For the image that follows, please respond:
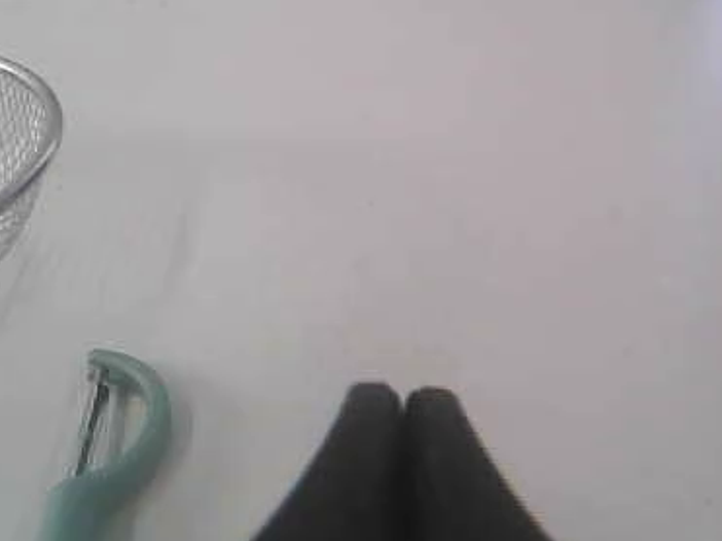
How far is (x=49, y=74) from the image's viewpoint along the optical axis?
56.1 centimetres

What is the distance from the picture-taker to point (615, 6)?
58.7cm

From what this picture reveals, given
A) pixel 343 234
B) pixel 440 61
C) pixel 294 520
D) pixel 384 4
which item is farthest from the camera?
pixel 384 4

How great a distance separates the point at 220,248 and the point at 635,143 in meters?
0.206

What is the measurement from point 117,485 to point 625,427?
0.169 m

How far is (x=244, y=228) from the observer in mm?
432

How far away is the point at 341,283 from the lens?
1.303 feet

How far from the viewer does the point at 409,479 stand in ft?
0.310

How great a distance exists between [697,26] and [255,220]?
303mm

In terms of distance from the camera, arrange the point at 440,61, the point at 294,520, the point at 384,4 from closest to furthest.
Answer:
the point at 294,520, the point at 440,61, the point at 384,4

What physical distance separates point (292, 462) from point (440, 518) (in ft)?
0.809

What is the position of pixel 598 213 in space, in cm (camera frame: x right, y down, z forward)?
(10.5, -2.5, 42.1)

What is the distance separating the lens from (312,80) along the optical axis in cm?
53.6

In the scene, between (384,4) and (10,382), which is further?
(384,4)

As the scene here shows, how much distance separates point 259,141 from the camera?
48.8cm

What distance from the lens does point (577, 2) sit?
1.953 feet

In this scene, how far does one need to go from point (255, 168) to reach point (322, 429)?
172mm

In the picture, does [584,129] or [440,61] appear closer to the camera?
[584,129]

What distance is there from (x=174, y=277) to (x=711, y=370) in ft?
0.713

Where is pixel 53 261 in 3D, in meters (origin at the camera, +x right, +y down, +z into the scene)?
(-0.133, -0.004, 0.424)

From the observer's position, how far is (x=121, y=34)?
59.7 cm

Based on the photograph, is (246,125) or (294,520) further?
(246,125)

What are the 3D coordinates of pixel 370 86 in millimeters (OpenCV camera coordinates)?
(5, -102, 525)
